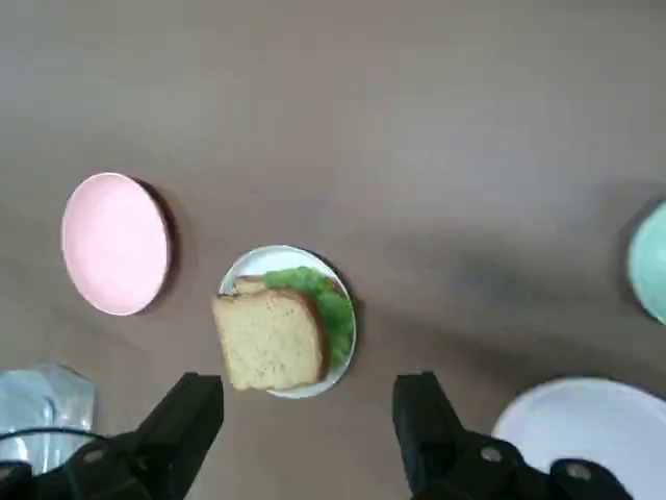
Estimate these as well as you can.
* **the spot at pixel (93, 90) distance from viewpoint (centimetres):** 57.6
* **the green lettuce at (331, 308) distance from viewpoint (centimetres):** 43.5
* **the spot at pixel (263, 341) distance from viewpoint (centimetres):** 43.5
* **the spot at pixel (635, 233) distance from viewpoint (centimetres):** 35.8
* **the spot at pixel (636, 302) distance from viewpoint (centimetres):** 36.4
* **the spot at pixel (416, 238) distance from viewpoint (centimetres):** 43.0
